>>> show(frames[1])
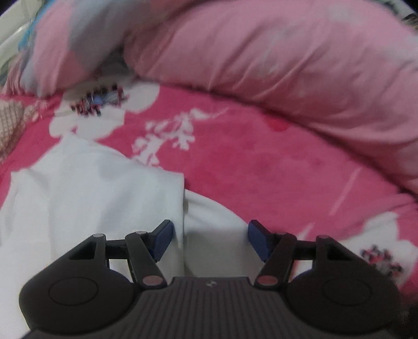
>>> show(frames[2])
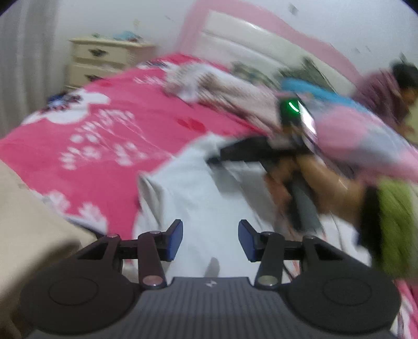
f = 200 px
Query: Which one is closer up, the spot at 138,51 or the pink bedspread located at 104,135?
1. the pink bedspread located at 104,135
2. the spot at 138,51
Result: 1
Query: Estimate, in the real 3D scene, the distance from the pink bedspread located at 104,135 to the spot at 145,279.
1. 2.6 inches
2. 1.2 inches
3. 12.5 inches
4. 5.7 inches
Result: 3
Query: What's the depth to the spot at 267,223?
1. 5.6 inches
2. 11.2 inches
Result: 2
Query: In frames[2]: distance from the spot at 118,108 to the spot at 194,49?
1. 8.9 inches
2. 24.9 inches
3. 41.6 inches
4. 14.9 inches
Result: 3
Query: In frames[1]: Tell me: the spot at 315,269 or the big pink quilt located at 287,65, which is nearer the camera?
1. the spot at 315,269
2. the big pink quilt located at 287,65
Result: 1
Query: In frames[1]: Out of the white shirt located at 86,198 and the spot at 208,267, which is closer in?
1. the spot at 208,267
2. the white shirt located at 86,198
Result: 1
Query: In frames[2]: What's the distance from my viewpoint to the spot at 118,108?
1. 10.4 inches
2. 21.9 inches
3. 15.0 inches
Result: 3
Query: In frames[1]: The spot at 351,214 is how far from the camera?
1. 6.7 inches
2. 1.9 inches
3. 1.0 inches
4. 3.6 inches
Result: 1
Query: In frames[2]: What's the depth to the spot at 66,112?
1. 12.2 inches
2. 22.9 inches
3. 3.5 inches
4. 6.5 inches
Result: 1
